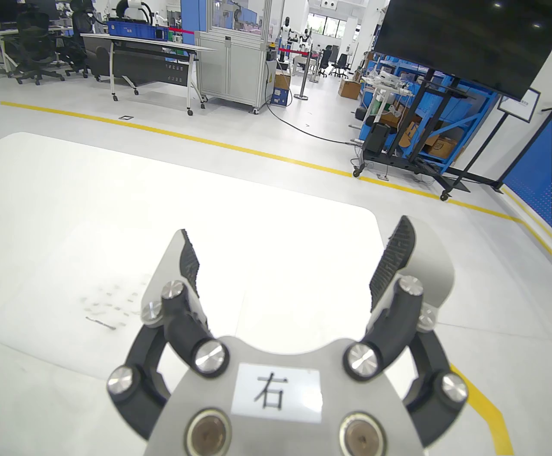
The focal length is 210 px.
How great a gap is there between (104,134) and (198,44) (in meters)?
1.732

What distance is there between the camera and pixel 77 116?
211.1 cm

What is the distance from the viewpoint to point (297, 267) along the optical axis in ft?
1.167

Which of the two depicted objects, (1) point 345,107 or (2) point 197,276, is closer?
(2) point 197,276

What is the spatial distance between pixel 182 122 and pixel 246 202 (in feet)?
8.381

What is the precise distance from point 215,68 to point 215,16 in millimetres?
615

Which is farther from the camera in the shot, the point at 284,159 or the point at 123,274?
the point at 284,159

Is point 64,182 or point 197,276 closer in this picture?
point 197,276

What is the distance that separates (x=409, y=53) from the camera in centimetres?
153.9

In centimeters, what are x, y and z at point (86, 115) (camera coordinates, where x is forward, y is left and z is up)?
(216.7, 231.1, 121.1)

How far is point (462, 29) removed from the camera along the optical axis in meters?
1.364

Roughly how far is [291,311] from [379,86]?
2985mm

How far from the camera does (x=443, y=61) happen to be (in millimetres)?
1520

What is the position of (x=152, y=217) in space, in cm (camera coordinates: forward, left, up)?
(37.2, 24.6, 0.4)

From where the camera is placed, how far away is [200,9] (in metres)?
4.337

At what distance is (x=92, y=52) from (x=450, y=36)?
4514 millimetres

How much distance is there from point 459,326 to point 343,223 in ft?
3.733

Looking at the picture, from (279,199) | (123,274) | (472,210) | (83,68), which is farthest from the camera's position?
(83,68)

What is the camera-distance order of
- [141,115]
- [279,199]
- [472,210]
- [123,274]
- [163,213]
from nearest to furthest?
1. [123,274]
2. [163,213]
3. [279,199]
4. [472,210]
5. [141,115]

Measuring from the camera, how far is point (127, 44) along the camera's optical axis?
7.874 feet

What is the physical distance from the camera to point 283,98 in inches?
143.79

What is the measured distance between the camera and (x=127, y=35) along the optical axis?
209.3 cm

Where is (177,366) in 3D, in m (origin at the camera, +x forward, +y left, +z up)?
(0.228, 0.125, -0.170)
